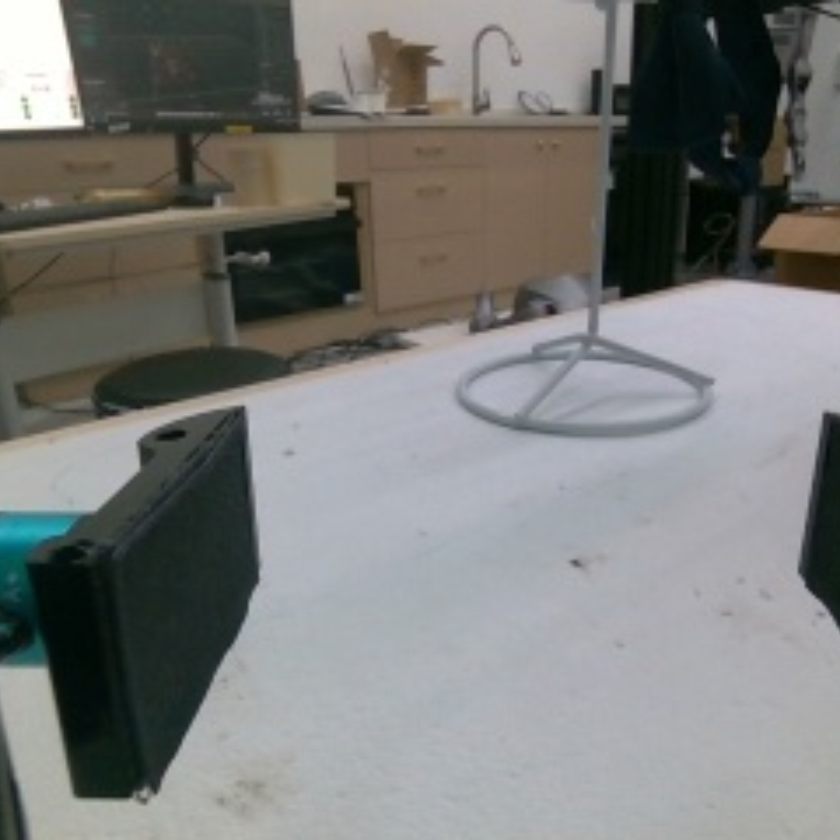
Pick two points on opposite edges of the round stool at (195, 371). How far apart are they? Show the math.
Real size ≈ 30.4 cm
Edge pixels: (91, 395), (275, 354)
Apparent size = √((275 - 91)² + (395 - 354)²) = 189 px
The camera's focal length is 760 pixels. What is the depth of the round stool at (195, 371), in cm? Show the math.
Distance from the camera = focal length · real size / apparent size = 760 · 30.4 / 189 = 122.2 cm
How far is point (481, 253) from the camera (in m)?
3.333
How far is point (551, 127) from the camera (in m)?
3.387
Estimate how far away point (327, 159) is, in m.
1.681
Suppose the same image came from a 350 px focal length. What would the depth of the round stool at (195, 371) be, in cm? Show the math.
Distance from the camera = focal length · real size / apparent size = 350 · 30.4 / 189 = 56.3 cm
